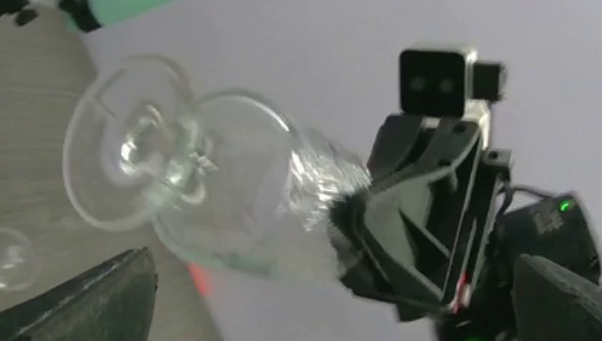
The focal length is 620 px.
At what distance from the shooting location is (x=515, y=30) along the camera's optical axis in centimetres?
80.2

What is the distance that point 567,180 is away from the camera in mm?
792

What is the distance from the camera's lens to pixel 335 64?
34.50 inches

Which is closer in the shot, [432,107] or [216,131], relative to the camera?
[216,131]

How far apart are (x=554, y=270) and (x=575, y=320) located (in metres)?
0.02

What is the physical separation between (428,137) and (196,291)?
0.64m

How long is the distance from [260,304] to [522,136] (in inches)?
17.90

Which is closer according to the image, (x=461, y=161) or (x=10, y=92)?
(x=461, y=161)

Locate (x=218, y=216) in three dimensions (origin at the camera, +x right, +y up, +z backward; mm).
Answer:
(-29, -16, -222)

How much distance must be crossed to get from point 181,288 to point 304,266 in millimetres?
660

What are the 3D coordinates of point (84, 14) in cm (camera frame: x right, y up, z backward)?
(-20.0, 14.4, -59.0)

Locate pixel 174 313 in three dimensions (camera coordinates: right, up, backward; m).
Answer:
(-0.168, -0.192, -0.835)

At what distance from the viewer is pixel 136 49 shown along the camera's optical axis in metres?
0.97

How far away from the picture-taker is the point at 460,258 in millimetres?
299

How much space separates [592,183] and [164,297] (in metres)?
0.58

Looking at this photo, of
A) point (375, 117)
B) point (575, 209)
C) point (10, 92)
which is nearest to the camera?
point (575, 209)

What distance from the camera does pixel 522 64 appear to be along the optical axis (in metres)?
0.80

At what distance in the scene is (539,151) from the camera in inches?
31.52

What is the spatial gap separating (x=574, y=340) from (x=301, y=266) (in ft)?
0.50

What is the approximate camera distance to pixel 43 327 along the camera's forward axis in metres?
0.10

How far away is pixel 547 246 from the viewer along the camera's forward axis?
1.176 ft

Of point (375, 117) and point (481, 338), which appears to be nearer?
point (481, 338)

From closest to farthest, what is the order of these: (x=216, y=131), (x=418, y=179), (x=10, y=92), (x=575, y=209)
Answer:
(x=216, y=131) → (x=418, y=179) → (x=575, y=209) → (x=10, y=92)
